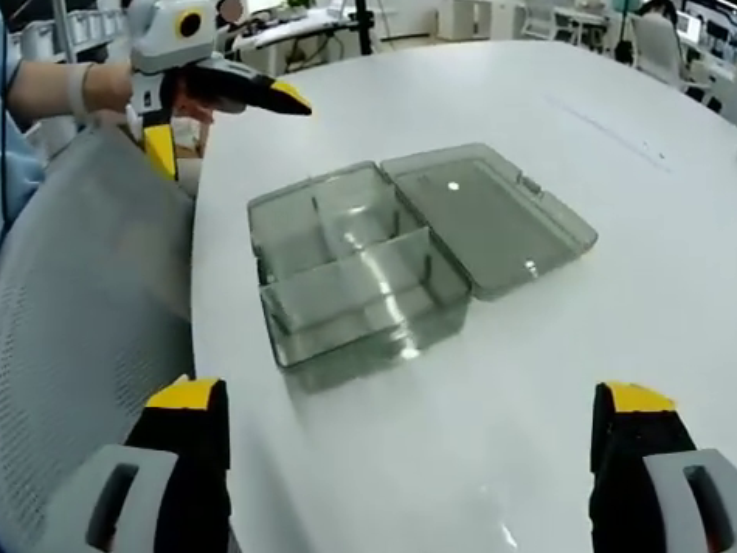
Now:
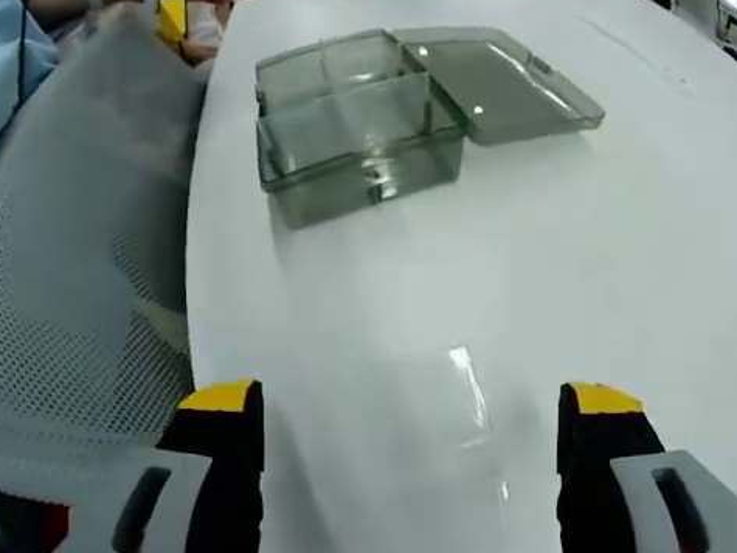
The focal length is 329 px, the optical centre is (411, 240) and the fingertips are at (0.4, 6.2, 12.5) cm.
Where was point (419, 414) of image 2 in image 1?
[454, 548]
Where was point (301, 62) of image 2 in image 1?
[293, 200]
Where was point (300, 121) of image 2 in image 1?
[303, 287]
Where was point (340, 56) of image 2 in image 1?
[331, 192]
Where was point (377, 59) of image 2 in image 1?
[369, 193]
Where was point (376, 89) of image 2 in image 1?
[376, 251]
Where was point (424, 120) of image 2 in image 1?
[424, 269]
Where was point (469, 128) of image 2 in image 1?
[474, 289]
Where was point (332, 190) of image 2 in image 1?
[344, 357]
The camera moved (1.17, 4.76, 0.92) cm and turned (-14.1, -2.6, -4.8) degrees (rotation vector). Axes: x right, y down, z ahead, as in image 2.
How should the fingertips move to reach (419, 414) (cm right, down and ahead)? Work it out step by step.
Same point in image 1: (454, 548)
Lens distortion: too large to triangulate
Depth ≈ 13.6 cm
Right of the camera ≈ 0.4 cm
Down from the camera ≈ 7.9 cm
Offset = (right, down, depth) - fingertips = (0.4, 7.9, 13.6) - (0.4, 6.2, 12.5) = (0.0, 1.7, 1.1) cm
Is that point where the fingertips would close? maybe
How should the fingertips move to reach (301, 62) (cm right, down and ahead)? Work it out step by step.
Same point in image 1: (293, 200)
Lens distortion: too large to triangulate
Depth ≈ 24.1 cm
Right of the camera ≈ -9.4 cm
Down from the camera ≈ -15.2 cm
Offset = (right, down, depth) - fingertips = (-9.4, -15.2, 24.1) - (0.4, 6.2, 12.5) = (-9.8, -21.4, 11.6) cm
Is that point where the fingertips would close? no
